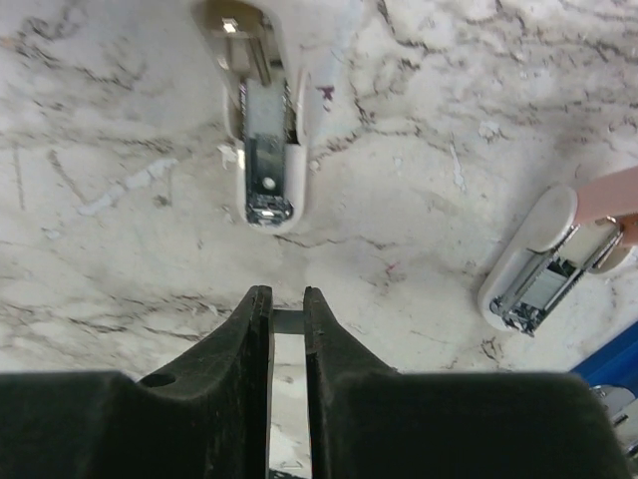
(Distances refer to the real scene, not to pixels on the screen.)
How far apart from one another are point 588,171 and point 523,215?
27 mm

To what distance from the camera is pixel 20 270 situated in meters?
0.207

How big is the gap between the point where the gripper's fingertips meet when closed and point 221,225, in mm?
57

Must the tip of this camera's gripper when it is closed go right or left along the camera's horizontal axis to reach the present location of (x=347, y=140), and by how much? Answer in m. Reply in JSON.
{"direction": "right", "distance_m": 0.021}

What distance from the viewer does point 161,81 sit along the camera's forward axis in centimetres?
16.4

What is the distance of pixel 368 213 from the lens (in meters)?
0.180

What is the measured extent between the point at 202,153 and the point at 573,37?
140 mm

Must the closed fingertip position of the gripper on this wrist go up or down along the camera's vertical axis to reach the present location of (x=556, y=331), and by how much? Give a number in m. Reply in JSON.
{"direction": "down", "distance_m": 0.022}

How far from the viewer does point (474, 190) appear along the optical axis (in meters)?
0.173

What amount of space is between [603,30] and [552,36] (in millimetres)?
16

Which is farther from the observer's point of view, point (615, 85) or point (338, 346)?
point (615, 85)

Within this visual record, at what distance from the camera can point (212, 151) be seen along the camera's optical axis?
17.4 centimetres

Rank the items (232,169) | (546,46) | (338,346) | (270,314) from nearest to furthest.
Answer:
(338,346) → (270,314) → (546,46) → (232,169)

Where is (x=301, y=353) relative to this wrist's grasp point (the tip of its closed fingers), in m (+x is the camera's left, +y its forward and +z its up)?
(-0.001, 0.065, -0.037)

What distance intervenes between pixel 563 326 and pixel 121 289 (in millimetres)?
207

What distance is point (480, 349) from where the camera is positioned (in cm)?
20.5

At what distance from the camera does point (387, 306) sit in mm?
199

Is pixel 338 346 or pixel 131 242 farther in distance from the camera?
pixel 131 242

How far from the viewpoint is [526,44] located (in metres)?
0.150

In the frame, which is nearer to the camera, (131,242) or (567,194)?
(567,194)

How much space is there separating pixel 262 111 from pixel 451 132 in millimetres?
71

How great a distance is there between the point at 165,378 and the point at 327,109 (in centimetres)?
12.1

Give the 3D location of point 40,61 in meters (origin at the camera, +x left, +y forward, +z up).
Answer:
(0.109, 0.164, 0.070)

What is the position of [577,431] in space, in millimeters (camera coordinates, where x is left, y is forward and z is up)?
(-18, 31, -14)

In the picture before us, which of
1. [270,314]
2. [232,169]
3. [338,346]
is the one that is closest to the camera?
[338,346]

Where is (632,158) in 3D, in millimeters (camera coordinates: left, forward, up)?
(-116, 163, 30)

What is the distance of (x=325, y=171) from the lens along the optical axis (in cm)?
17.4
